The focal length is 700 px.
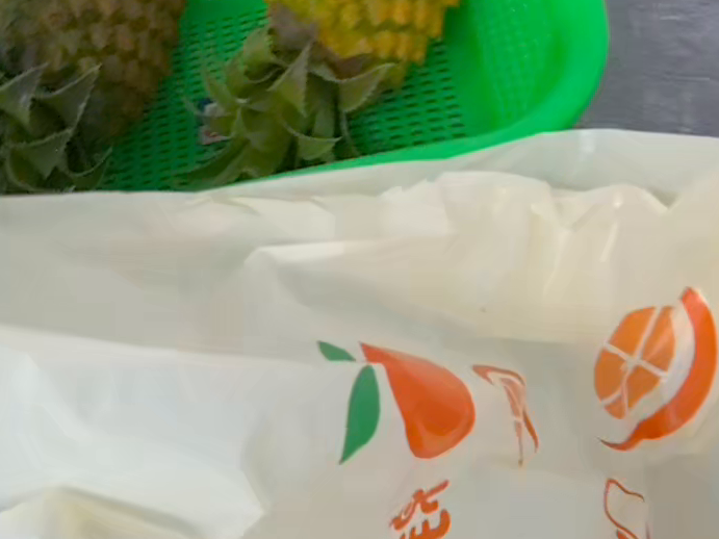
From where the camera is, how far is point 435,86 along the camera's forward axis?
43.8 centimetres

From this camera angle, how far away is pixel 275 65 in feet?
1.185

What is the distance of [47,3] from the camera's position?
1.221 ft

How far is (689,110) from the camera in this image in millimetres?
418

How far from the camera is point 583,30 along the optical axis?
322 mm
